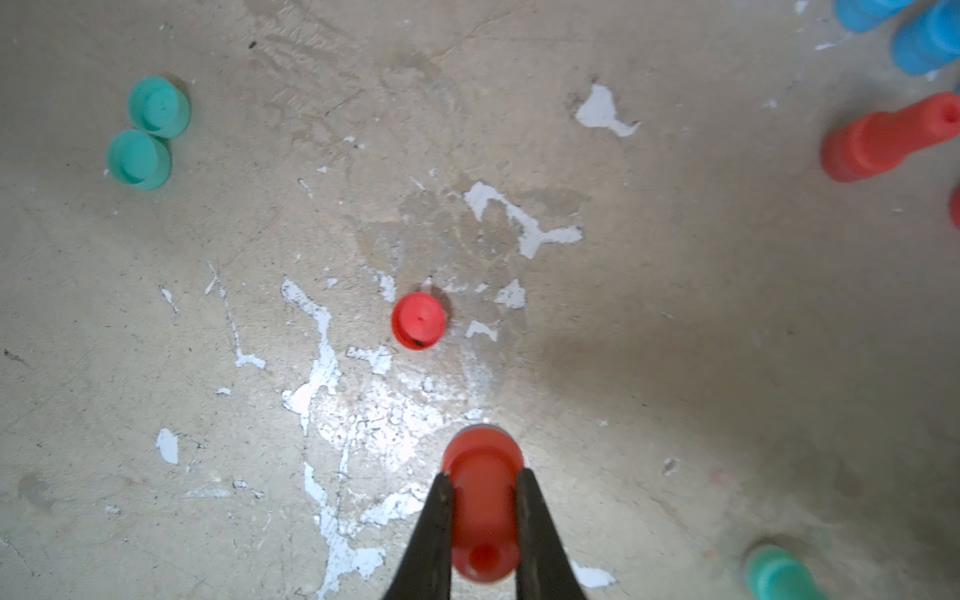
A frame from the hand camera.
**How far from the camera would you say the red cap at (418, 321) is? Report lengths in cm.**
16.9

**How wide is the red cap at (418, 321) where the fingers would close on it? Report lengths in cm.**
2.7

